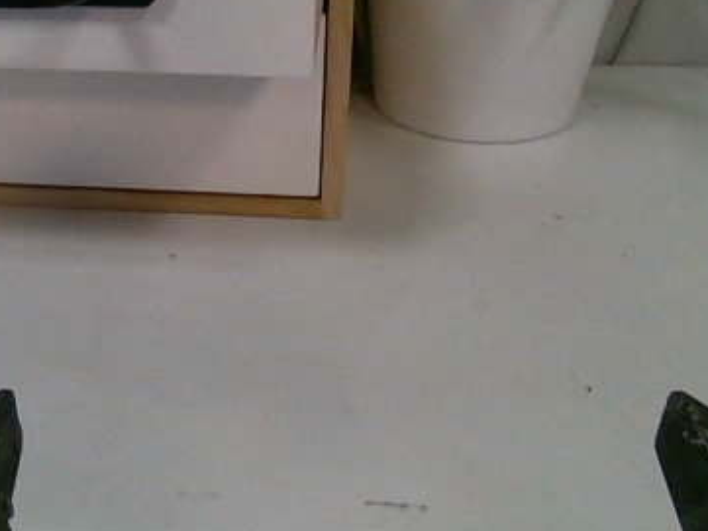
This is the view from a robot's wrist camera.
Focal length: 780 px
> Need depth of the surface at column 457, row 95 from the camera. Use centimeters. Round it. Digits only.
51
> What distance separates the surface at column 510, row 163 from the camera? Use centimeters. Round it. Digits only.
51
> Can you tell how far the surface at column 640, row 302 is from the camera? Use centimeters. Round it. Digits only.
39
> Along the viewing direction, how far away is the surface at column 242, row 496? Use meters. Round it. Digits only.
0.27
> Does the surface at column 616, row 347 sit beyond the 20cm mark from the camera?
yes
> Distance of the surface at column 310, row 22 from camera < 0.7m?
yes
